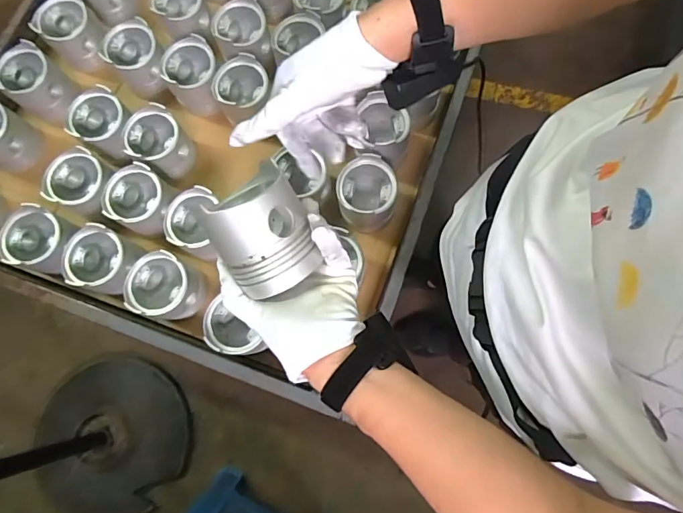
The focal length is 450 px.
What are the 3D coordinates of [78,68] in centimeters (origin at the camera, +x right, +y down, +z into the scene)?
(-43.6, -31.2, 75.4)

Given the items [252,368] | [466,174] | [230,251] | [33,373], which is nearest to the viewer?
[230,251]

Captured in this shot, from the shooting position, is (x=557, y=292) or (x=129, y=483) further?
(x=129, y=483)

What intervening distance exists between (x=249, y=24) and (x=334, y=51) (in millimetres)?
438

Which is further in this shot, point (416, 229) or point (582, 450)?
point (416, 229)

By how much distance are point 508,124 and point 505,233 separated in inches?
43.97

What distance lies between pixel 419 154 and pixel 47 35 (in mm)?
622

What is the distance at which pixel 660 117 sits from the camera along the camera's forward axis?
0.205 meters

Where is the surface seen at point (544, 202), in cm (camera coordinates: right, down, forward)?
(13.8, -3.7, 30.1)

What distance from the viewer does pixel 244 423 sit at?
1.233 metres

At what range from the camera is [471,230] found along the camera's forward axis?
0.402 m

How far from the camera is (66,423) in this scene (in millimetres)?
1148

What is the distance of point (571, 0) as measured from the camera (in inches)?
13.45

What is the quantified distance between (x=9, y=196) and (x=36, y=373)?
801 mm

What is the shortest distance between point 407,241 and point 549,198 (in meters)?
0.333

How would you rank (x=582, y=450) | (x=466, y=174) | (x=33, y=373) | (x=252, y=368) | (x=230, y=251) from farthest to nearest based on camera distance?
(x=33, y=373) > (x=466, y=174) > (x=252, y=368) > (x=230, y=251) > (x=582, y=450)

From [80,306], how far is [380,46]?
538mm

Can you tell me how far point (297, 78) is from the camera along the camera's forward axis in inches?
14.81

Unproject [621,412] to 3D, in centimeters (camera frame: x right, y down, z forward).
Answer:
(17.1, 9.5, 27.3)

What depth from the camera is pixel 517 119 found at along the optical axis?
131.4cm

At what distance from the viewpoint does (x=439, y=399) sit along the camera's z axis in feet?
1.155

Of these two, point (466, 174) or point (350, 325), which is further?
point (466, 174)

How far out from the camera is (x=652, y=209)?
7.92 inches
